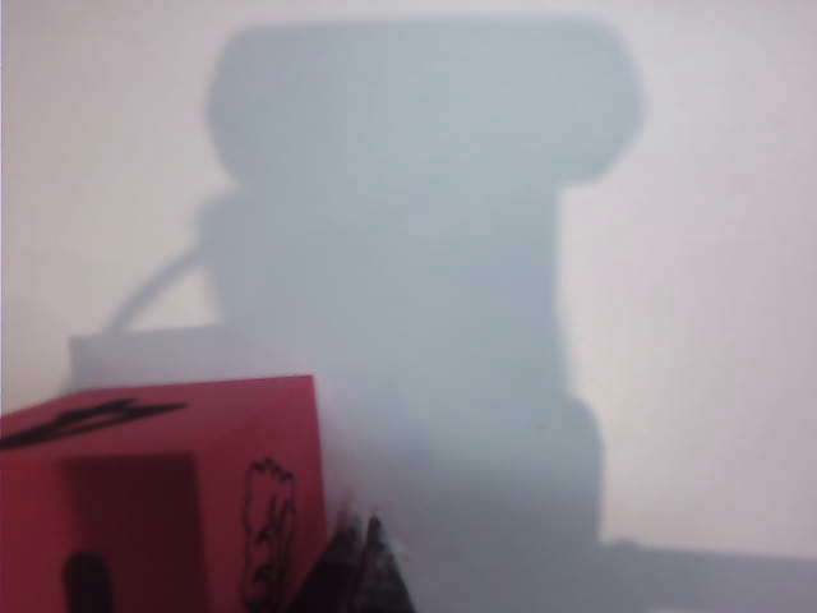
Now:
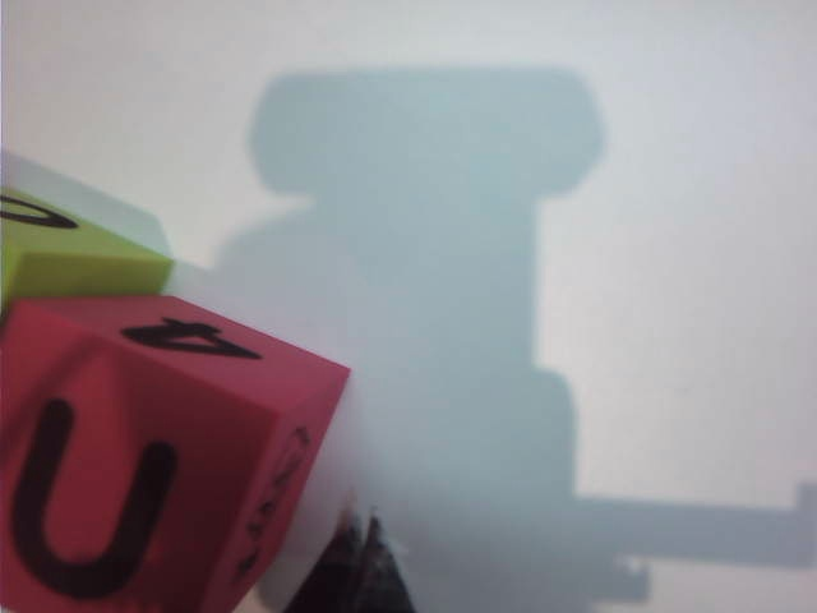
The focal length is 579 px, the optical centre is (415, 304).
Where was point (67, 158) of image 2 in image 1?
out of view
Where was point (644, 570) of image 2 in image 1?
out of view
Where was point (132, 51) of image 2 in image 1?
out of view
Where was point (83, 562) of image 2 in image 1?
out of view
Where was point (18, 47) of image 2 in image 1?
out of view
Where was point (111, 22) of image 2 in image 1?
out of view
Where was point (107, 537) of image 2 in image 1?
out of view
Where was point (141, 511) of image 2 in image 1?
out of view
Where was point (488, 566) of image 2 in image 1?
out of view
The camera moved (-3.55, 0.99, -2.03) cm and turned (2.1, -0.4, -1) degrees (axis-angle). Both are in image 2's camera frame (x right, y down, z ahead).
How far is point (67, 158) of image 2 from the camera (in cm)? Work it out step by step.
Same point in image 1: out of view, so can't triangulate
Depth: about 15.0 cm
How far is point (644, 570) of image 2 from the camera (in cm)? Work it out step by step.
Same point in image 1: out of view, so can't triangulate
Depth: about 13.4 cm
